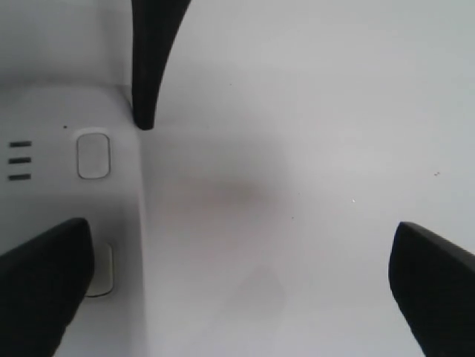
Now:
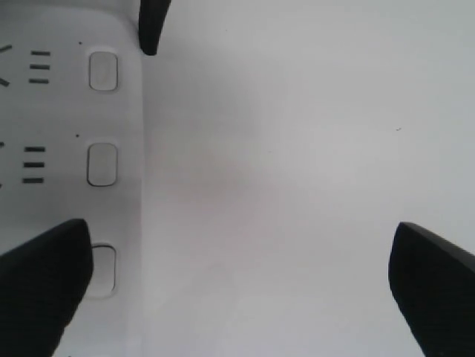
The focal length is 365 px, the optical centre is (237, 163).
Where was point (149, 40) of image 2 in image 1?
[143, 116]
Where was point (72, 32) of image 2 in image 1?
[56, 115]
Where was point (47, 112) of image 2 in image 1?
[29, 213]
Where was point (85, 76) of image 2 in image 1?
[73, 165]
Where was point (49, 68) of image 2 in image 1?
[30, 160]
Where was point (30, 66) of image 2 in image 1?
[9, 161]
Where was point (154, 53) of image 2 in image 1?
[151, 127]
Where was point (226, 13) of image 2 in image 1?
[230, 68]
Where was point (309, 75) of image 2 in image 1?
[327, 127]
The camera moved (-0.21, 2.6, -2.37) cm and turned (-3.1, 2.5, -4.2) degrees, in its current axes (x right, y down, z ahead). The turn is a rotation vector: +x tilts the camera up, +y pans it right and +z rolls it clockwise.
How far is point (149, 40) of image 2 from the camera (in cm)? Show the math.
In image 1: (143, 116)
Lens distortion: small
Corrected for the turn = (143, 116) rotated by (3.1, -2.5, 4.2) degrees = (129, 88)
Disparity in y = 88 - 40 = 48 px
Pixels from centre = 88 - 163 = -75 px
Depth = (focal length * move down - pixels from centre * move ahead) / disparity = (365 * 2.6 - (-75) * (-2.37)) / 48 = (949 - 177.75) / 48 = 771.25 / 48 = 16.1 cm
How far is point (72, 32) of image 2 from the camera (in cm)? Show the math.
In image 1: (56, 115)
Lens distortion: small
Corrected for the turn = (56, 115) rotated by (3.1, -2.5, 4.2) degrees = (39, 79)
Disparity in y = 79 - 32 = 47 px
Pixels from centre = 79 - 163 = -84 px
Depth = (focal length * move down - pixels from centre * move ahead) / disparity = (365 * 2.6 - (-84) * (-2.37)) / 47 = (949 - 199.08) / 47 = 749.92 / 47 = 16.0 cm
